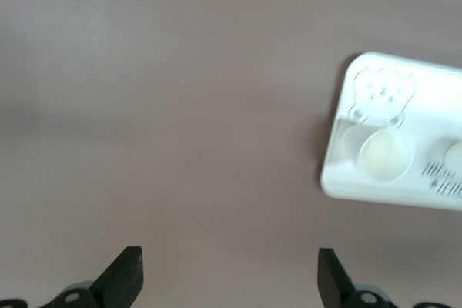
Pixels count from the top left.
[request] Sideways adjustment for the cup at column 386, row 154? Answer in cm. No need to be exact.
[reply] 20 cm to the right
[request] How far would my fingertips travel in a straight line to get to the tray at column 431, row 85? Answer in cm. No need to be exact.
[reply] around 44 cm
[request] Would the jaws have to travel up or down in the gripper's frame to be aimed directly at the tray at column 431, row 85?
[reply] up
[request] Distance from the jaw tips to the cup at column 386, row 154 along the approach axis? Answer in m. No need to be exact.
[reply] around 0.25 m
